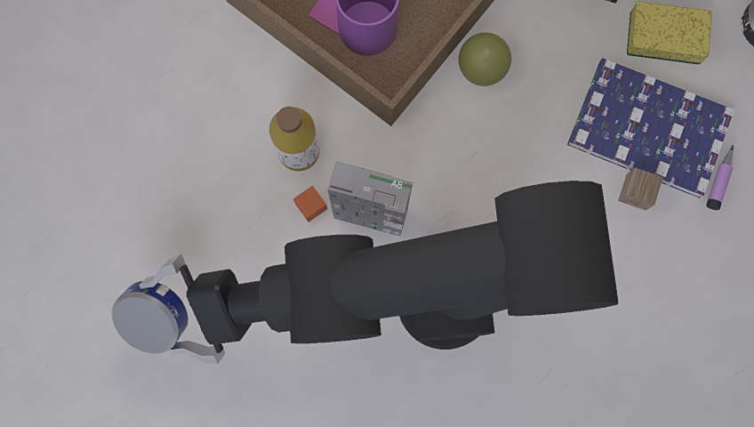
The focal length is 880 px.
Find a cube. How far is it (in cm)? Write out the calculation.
Location: (640, 189)
Edge pixels: (623, 183), (657, 194)
Span in pixels = sqrt((657 - 623)^2 + (194 - 183)^2) = 36 px
Physical span ≈ 4.6 cm
Distance from the camera = focal length * physical span / span in pixels = 880 * 4.6 / 36 = 112.4 cm
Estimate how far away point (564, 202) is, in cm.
74.2
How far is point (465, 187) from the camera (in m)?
1.21
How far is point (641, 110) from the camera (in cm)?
121.3
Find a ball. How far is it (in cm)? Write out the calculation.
Location: (485, 59)
Edge pixels: (461, 71), (508, 47)
Span in pixels = sqrt((508 - 461)^2 + (71 - 47)^2) = 53 px
Physical span ≈ 7.1 cm
Distance from the camera = focal length * physical span / span in pixels = 880 * 7.1 / 53 = 117.9 cm
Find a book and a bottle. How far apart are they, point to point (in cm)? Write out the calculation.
Book: pixel (651, 127), depth ≈ 120.8 cm
Bottle: pixel (294, 138), depth ≈ 109.1 cm
Difference in the image plane ≈ 48.1 cm
Depth difference = 120.8 - 109.1 = 11.7 cm
Total distance = sqrt(difference in the image plane^2 + depth difference^2) = sqrt(48.1^2 + 11.7^2) = 49.5 cm
